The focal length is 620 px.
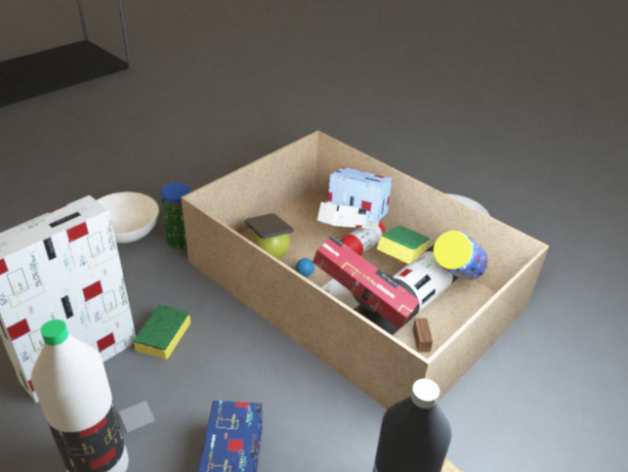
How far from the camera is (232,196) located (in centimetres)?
135.1

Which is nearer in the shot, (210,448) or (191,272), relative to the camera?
(210,448)

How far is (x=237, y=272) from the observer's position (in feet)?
3.99

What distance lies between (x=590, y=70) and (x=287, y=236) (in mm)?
1541

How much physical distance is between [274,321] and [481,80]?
1349mm

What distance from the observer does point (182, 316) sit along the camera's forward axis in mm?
1180

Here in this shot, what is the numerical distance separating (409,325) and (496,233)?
0.26 m

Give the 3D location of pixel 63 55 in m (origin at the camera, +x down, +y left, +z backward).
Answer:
(-0.607, 0.840, -2.119)

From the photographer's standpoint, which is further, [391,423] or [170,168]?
[170,168]

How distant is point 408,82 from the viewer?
2107mm

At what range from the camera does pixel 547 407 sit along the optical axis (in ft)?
3.55

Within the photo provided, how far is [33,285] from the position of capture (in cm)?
94.0

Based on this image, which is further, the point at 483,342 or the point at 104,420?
the point at 483,342

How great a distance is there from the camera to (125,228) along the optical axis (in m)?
1.42

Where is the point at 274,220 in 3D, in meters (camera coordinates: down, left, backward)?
(-0.033, 0.082, -1.316)

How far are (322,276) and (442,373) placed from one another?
0.39 meters

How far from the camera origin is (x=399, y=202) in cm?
138.6
